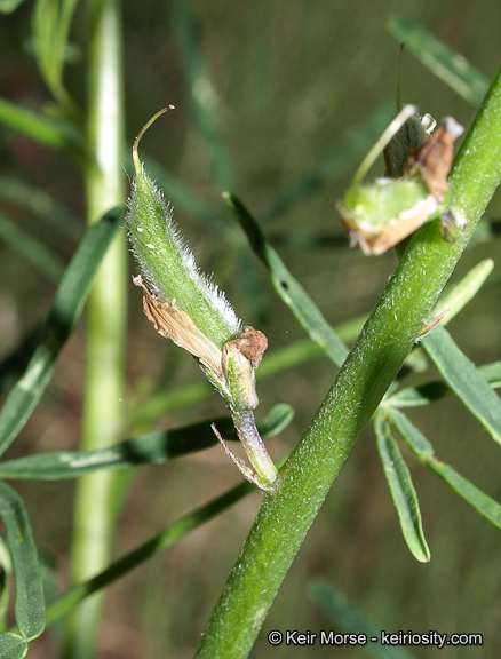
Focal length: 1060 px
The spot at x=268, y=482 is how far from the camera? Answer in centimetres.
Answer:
5.6 cm
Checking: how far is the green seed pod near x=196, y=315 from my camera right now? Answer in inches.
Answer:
2.2 in
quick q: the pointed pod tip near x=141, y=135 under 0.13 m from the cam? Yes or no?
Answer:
yes
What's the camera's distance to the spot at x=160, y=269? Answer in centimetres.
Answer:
5.5 cm
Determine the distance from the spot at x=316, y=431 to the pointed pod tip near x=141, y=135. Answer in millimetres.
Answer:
18 mm
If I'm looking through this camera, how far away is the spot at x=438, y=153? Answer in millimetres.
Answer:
49 mm
